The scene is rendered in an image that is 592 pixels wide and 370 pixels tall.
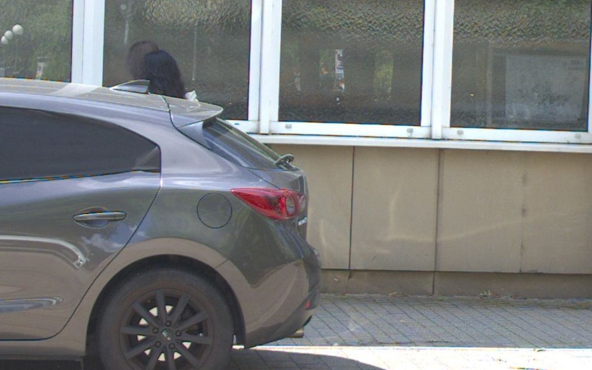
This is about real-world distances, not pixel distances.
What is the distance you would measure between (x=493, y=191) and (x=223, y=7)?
2.18 m

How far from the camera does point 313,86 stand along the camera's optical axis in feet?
50.1

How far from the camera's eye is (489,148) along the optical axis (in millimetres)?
14080

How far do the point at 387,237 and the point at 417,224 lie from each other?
0.72 feet

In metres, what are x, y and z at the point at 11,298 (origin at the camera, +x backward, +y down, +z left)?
(-9.80, 0.52, 1.32)

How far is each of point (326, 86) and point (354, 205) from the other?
1466mm

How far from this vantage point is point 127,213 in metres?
9.87

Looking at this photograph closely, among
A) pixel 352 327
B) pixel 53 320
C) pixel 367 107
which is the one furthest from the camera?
pixel 367 107

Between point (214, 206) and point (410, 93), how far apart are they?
5337 millimetres

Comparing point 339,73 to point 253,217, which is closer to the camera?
point 253,217

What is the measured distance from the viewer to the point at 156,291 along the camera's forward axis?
9.90 meters

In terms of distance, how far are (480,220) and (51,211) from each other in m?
5.00

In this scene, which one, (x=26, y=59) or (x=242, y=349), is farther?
(x=26, y=59)

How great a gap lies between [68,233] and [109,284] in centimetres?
31

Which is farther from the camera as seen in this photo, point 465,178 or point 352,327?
point 465,178

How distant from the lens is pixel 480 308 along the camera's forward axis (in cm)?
1369

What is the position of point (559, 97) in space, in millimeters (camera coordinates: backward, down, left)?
(-15375, -635, -1920)

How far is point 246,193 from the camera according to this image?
1004 cm

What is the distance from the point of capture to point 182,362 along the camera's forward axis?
995cm

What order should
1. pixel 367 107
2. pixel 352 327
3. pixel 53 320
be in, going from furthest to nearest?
pixel 367 107 → pixel 352 327 → pixel 53 320

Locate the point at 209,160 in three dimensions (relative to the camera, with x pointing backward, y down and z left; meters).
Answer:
(-10.01, -0.11, 0.41)

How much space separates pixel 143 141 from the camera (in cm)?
1007

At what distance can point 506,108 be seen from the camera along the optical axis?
15.2 m
